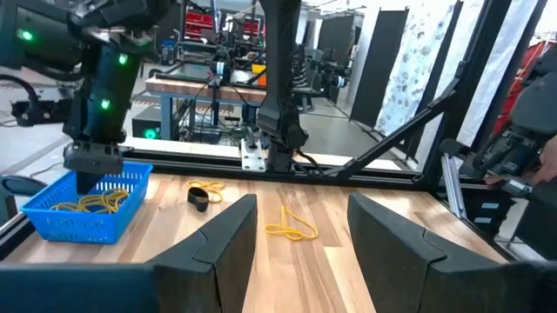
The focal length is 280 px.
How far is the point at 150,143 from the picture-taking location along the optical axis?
2.230 ft

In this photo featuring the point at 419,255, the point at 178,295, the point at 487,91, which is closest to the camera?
the point at 178,295

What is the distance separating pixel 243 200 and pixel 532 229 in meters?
2.56

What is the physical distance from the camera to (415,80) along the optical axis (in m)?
3.29

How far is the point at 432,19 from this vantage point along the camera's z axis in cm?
311.0

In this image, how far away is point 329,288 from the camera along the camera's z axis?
0.36 meters

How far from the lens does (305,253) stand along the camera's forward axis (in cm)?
41.7

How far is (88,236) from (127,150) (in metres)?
0.28

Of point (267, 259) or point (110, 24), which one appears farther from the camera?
point (267, 259)

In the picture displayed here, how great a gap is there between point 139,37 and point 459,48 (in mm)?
3285

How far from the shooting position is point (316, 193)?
23.26 inches

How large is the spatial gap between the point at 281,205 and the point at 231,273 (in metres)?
0.47

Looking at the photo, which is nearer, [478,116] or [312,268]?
[312,268]

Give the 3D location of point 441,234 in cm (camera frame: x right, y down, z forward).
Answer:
(29.4, 13.7, 51.0)

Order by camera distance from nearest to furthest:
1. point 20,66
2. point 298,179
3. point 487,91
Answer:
point 20,66
point 298,179
point 487,91

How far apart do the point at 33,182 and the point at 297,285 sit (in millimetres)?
401

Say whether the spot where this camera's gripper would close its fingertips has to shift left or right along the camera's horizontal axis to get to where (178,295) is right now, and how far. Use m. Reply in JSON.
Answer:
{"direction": "left", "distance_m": 0.025}

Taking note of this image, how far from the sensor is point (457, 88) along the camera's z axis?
0.59 m

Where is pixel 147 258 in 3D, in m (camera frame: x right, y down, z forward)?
(-0.173, 0.130, 0.365)

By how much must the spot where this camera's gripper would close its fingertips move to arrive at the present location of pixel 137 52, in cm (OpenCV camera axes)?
(-18.0, -14.6, 22.5)

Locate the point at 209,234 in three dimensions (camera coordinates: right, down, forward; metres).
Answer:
(-0.018, 0.019, 0.071)

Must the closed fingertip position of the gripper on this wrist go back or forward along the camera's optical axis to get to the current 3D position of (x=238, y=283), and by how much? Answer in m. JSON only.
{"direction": "back", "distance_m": 0.033}

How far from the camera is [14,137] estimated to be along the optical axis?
8.238 ft

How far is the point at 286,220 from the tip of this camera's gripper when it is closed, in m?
0.39

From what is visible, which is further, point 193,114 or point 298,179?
point 193,114

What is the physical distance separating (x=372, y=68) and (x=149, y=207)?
382.2 centimetres

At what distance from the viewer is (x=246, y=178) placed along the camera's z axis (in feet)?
1.98
